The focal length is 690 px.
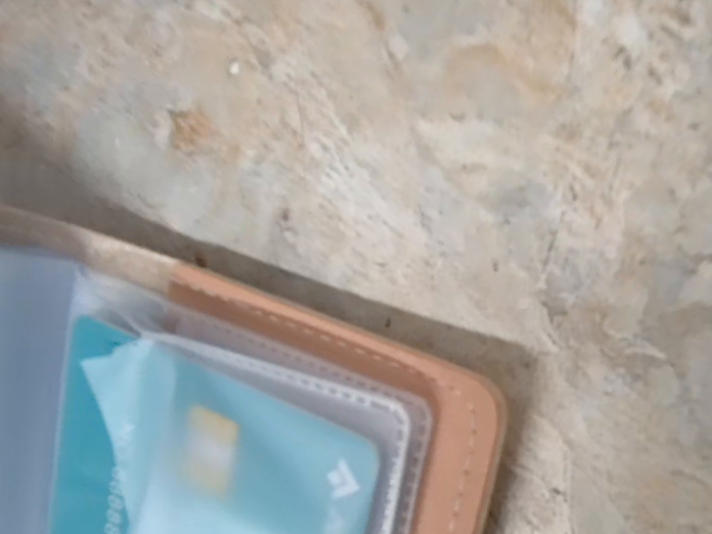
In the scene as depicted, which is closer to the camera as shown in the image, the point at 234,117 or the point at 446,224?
the point at 446,224

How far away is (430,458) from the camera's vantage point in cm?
10.3

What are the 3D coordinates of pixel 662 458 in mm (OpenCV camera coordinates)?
(41, 24, 84)

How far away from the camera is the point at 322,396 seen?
0.365 ft

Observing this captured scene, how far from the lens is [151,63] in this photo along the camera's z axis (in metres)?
0.133

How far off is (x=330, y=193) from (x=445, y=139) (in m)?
0.020

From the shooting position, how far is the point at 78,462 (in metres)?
0.133

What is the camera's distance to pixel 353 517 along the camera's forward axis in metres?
0.108

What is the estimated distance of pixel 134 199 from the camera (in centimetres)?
13.5

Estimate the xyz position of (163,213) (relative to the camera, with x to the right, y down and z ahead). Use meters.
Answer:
(-0.029, -0.007, 0.131)

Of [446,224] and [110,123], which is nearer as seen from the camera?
[446,224]

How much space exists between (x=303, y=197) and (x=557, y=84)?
0.043m

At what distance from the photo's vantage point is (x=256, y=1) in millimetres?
121

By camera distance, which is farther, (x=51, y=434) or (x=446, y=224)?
(x=51, y=434)

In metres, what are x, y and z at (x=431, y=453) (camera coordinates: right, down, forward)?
(0.011, 0.026, 0.103)

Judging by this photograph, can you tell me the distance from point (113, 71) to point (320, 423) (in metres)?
0.067

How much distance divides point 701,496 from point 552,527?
22mm

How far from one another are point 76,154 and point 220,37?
35 mm

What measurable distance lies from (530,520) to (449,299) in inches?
1.28

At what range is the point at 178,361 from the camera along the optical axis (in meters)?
0.124

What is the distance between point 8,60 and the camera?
0.494 ft
